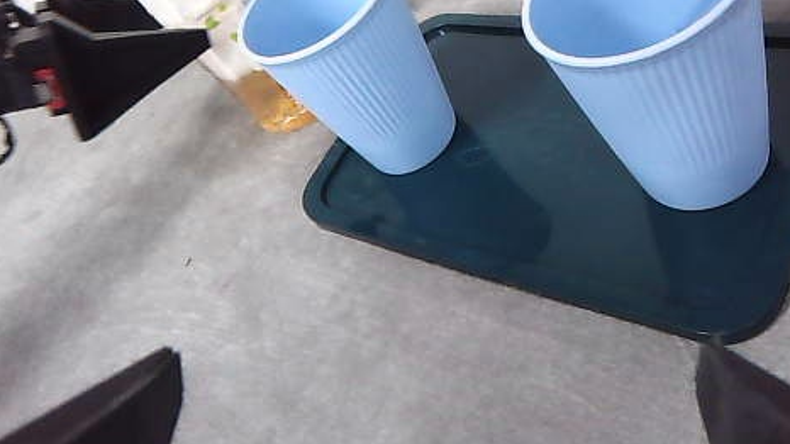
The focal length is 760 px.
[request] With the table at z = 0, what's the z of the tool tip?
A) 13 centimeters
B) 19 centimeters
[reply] B
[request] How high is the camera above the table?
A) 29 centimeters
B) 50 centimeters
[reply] A
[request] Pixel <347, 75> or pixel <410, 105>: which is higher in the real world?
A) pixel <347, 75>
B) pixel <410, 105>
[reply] A
